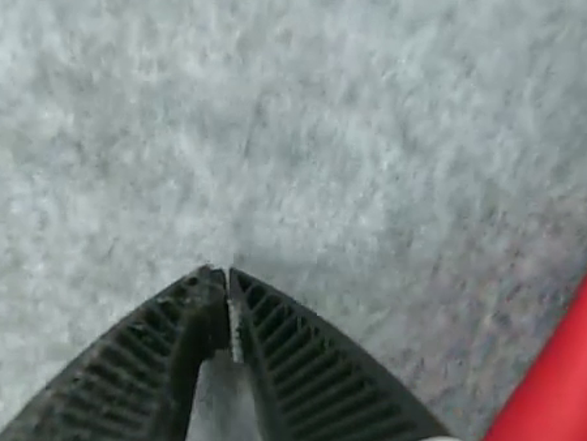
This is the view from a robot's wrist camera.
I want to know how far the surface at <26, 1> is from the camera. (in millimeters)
I'd say 123 millimeters.
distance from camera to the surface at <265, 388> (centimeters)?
About 9.8 centimeters.
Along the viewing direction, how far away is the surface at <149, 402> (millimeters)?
It's 91 millimeters away.
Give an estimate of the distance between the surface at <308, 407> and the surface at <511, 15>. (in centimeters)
Straight line: 10.2 centimeters.
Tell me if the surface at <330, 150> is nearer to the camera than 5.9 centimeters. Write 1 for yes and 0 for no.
0
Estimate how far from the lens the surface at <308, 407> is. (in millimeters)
Looks like 91 millimeters.
